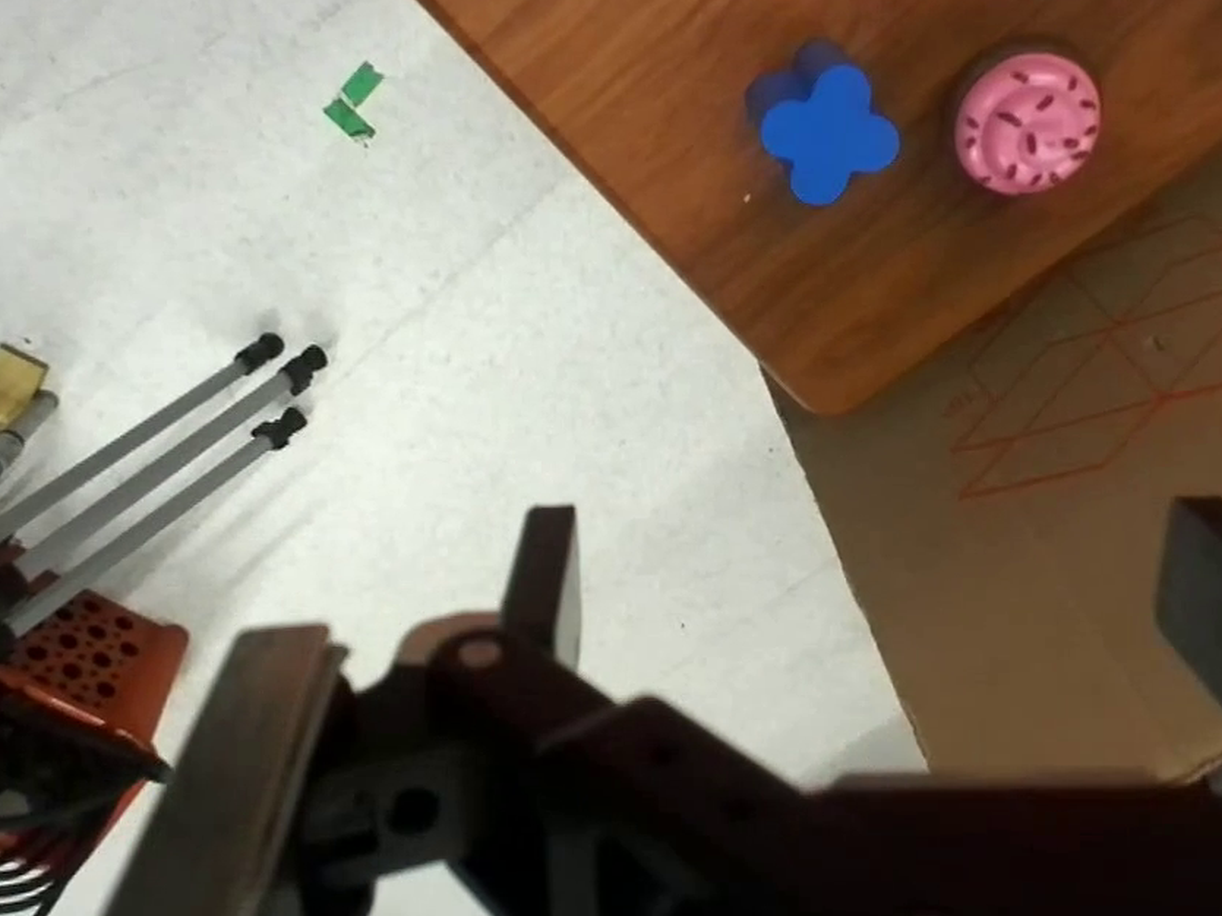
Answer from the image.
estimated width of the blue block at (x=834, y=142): 3.5 centimetres
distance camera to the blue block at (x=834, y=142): 32.5 centimetres
